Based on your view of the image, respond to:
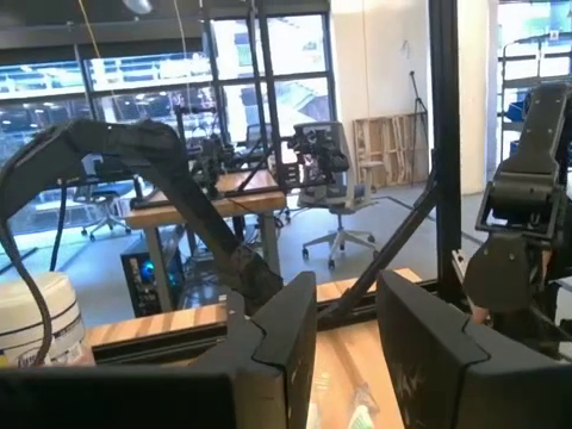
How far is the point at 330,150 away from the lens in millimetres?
1964

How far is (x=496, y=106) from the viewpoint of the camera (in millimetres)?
4567

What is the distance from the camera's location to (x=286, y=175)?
2.195 meters

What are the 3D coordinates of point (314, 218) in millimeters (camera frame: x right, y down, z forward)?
(311, 46, 4208)

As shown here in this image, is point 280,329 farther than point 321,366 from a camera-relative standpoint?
No

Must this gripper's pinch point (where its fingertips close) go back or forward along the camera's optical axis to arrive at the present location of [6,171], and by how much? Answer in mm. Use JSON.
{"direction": "forward", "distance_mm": 300}

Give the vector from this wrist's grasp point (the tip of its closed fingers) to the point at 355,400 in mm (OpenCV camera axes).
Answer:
(77, 233, 406)

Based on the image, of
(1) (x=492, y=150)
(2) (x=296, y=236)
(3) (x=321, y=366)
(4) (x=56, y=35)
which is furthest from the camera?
(1) (x=492, y=150)

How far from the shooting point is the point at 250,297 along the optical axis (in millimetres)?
663

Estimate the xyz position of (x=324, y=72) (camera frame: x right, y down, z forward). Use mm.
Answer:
(474, -1724, 4660)

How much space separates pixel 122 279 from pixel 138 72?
92.85 inches

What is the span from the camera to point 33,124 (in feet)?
14.163

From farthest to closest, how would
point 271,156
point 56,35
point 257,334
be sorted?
1. point 56,35
2. point 271,156
3. point 257,334

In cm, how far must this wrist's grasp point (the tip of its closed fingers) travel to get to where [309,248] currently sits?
332.4

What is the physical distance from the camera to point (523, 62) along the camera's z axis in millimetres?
4467

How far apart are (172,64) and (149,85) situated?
33.4 cm

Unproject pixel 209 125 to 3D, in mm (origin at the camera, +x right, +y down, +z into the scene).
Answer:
(-859, -1001, 4439)

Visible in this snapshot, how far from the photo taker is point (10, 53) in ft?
13.609

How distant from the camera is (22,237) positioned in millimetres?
4224

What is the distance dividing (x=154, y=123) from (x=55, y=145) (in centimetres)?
11.6

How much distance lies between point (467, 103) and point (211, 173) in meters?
3.667

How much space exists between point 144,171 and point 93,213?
4.183 metres

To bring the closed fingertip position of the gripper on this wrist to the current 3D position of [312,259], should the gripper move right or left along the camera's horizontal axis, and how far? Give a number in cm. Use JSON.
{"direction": "right", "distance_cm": 20.7}

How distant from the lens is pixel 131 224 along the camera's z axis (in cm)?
187.3

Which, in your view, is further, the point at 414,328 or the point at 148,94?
the point at 148,94

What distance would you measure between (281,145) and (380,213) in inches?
83.38
